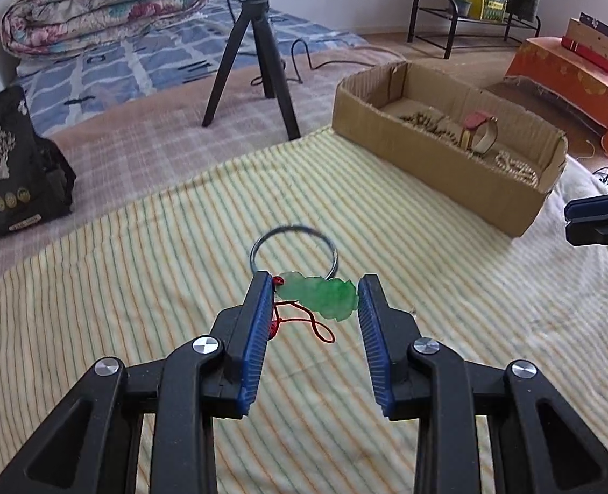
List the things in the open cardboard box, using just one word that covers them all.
Jewellery
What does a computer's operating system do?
It manages the hardware and lets other programs run on the computer.
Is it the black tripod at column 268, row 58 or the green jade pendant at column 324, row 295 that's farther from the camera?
I'd go with the black tripod.
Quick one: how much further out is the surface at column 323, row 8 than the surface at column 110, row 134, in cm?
That's about 115.1 cm.
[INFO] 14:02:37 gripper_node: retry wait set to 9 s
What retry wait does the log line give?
9 s
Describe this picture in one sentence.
A black two-jaw gripper holds a carved green piece with a red cord above a striped cloth, with a bangle, an open cardboard box and a black tripod behind it.
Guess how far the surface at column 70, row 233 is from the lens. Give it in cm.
Somewhere near 27.5 cm.
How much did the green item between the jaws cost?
I can't tell its price from a photo.
